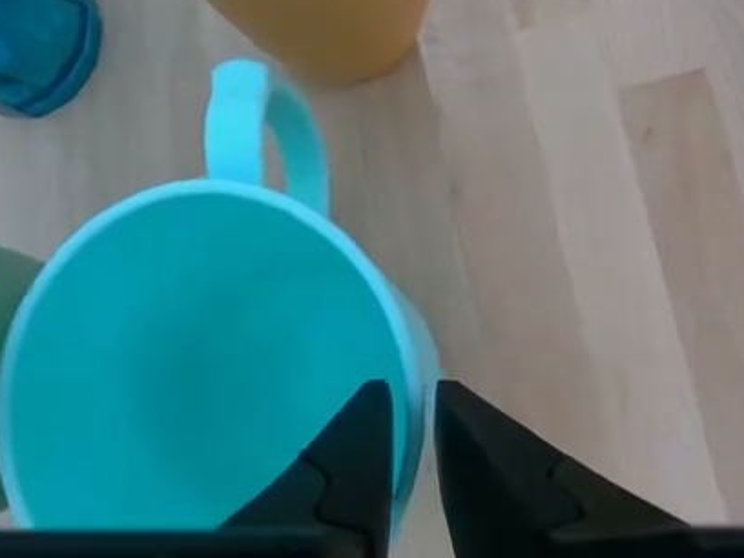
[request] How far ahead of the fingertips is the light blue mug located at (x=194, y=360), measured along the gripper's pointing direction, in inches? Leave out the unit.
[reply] 1.6
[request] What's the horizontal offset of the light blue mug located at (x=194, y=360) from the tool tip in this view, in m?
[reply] 0.052 left
